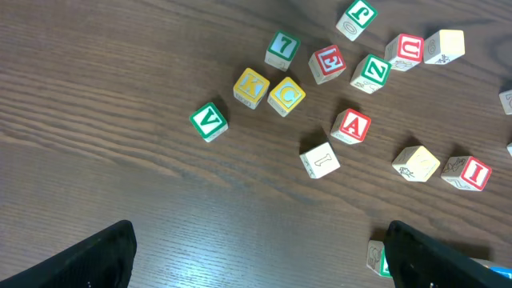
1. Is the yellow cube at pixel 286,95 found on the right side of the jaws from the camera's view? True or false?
True.
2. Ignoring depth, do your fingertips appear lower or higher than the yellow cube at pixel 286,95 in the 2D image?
Lower.
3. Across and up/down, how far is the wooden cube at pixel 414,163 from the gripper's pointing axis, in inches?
Right by 6.8 in, down by 2.9 in.
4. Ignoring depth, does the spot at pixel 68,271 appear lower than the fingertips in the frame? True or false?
True.
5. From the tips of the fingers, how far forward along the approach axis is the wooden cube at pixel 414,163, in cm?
Around 17.7 cm.
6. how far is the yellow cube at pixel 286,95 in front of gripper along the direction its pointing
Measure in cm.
Around 20.7 cm.
